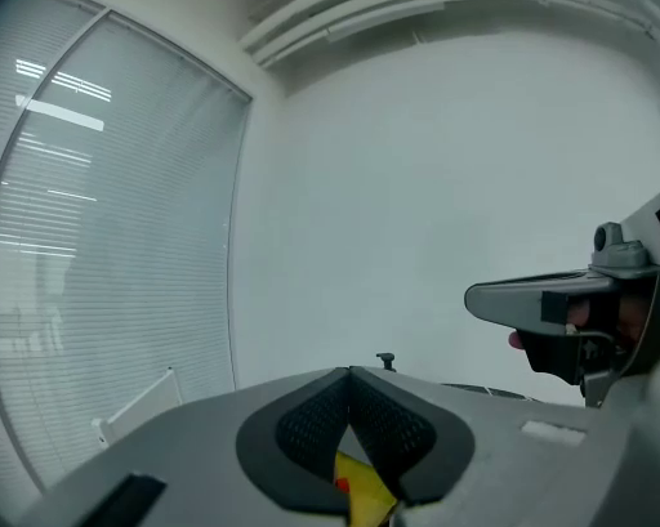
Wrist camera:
Input: camera to the surface at (509, 137) distance pls
Give it in mm. Answer in JSON.
Output: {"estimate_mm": 540}
Input: camera to the surface at (396, 425) distance pls
Give it in mm. Answer in JSON.
Output: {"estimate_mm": 60}
Input: camera to the surface at (288, 327) distance pls
Give it in mm. Answer in JSON.
Output: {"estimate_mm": 1023}
Input: camera to the surface at (362, 393) distance pls
Give it in mm. Answer in JSON.
Output: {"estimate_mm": 89}
